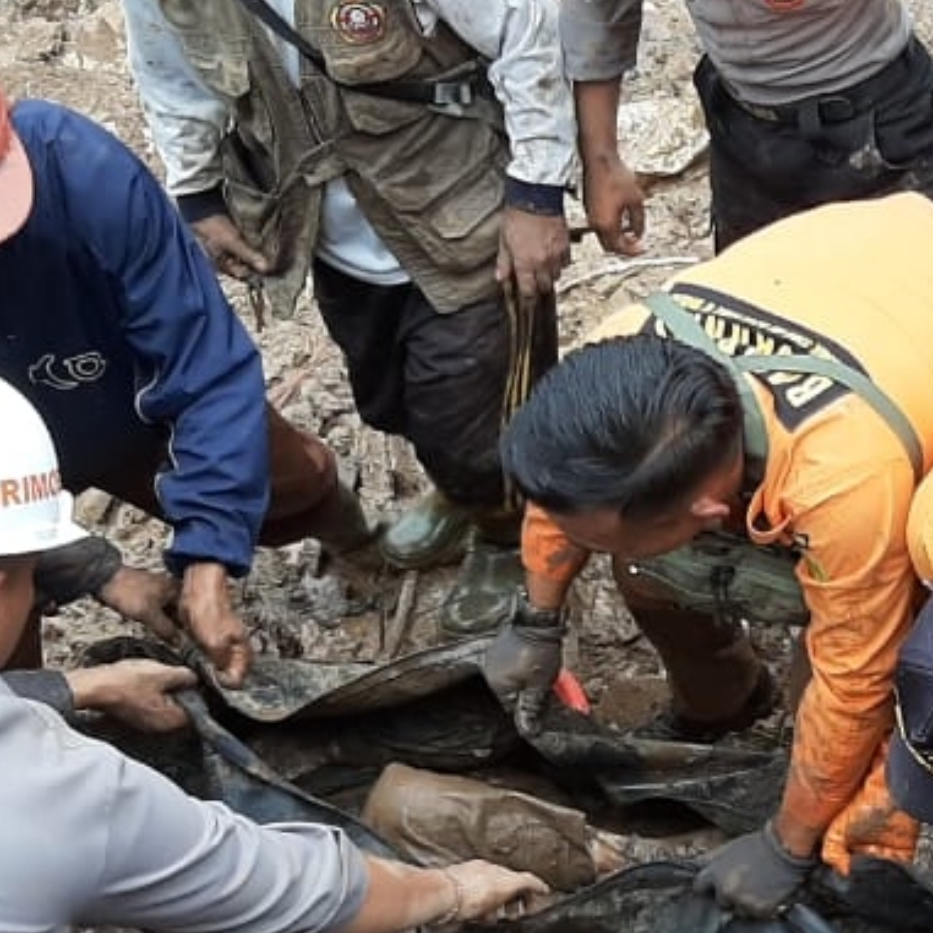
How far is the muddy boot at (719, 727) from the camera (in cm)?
390.0
